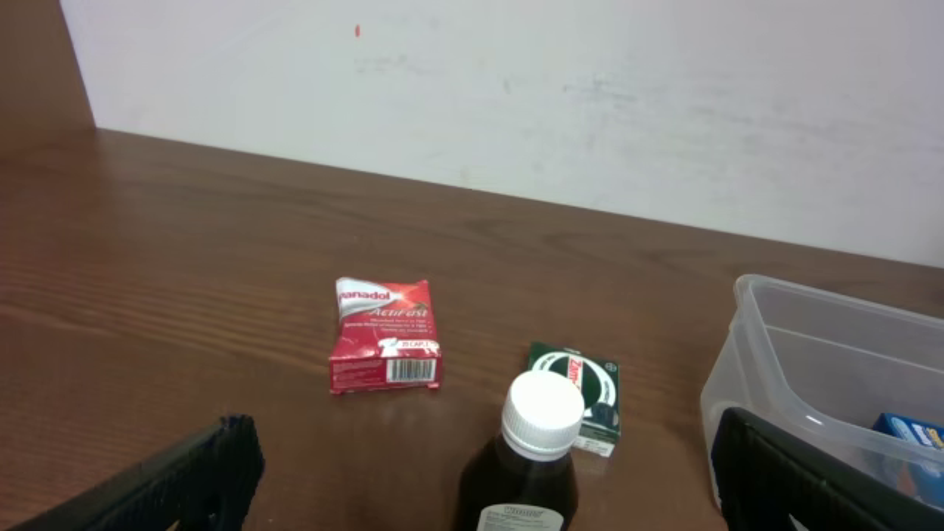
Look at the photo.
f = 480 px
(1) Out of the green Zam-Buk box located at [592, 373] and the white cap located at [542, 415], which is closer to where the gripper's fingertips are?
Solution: the white cap
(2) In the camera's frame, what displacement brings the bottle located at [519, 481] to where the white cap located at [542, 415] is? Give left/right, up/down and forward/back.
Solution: right by 7 mm, up by 29 mm, back by 10 mm
